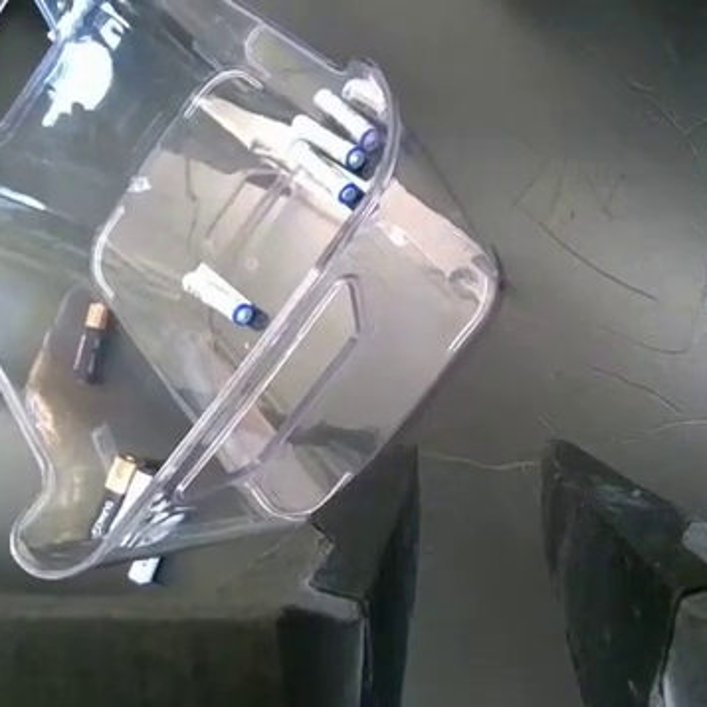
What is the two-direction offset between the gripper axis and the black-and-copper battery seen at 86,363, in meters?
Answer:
left: 0.187 m and down: 0.065 m
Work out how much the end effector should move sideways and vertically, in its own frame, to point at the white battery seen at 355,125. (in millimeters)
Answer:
left: 38 mm and up: 55 mm
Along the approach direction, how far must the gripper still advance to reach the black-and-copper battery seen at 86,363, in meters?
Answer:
0.225 m
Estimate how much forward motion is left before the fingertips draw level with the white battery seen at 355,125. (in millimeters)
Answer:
216 mm
